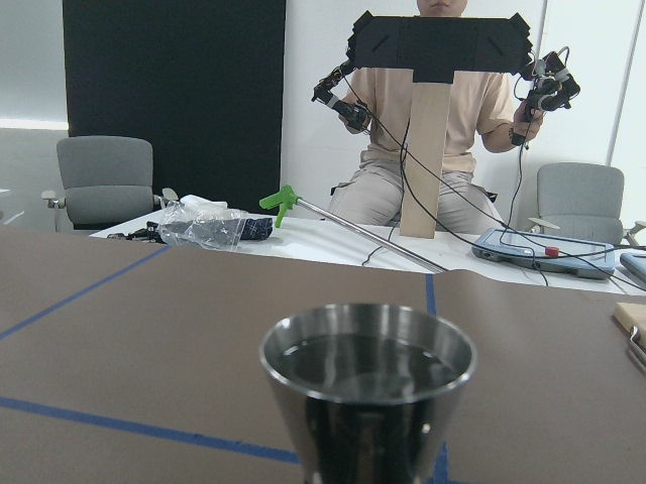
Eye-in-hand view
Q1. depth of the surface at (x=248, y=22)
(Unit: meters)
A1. 2.348 meters, roughly.

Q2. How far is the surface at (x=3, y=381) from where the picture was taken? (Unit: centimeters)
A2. Estimated at 37.3 centimeters.

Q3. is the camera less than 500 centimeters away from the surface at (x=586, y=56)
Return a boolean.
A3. True

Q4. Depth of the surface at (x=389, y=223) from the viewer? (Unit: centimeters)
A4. 159.1 centimeters.

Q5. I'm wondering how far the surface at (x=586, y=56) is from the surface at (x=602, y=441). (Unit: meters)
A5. Best guess: 2.433 meters.

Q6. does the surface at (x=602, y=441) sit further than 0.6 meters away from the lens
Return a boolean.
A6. False

